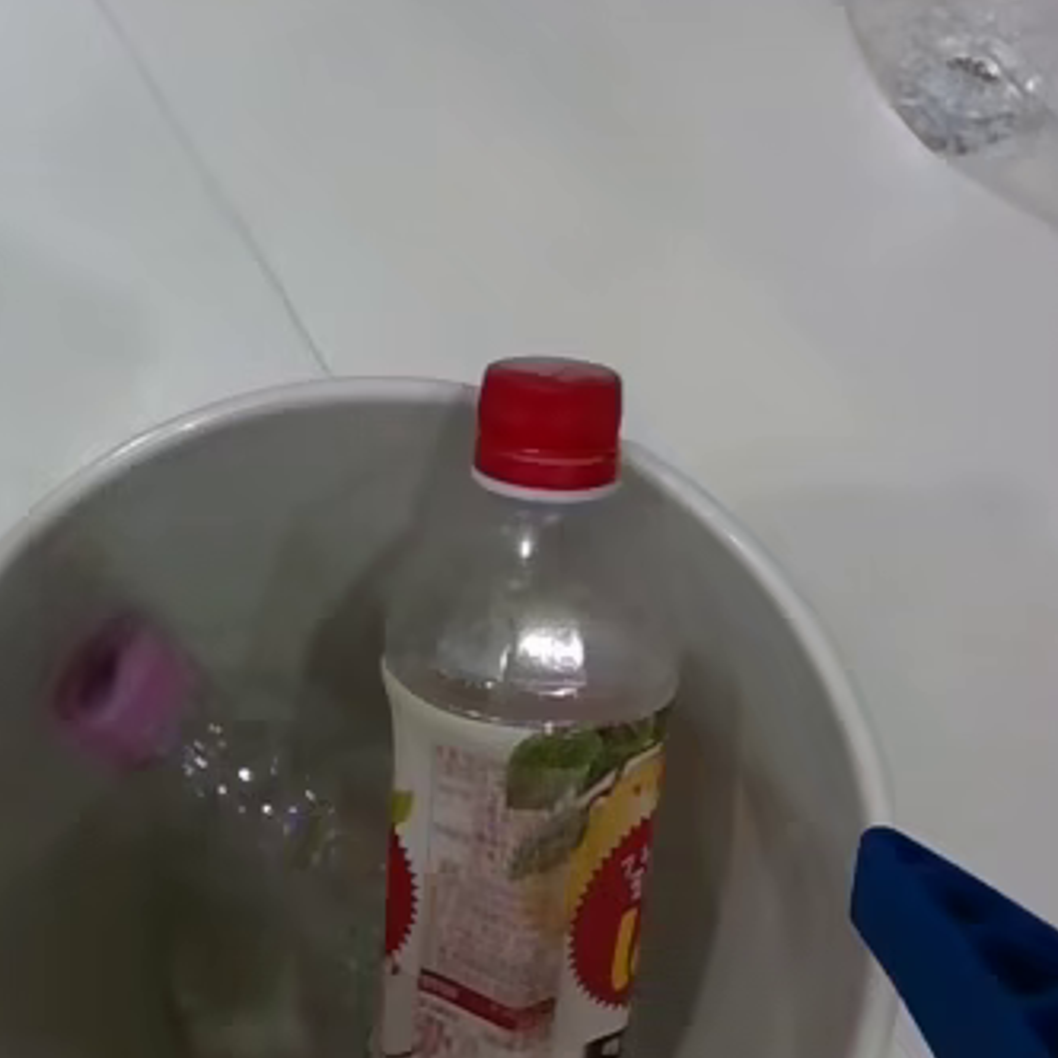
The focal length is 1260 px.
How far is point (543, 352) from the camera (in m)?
0.56
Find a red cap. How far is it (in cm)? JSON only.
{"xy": [559, 428], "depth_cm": 25.6}
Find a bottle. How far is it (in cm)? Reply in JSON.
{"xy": [527, 689], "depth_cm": 26.8}
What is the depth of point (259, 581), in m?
0.34
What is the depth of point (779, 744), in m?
0.28
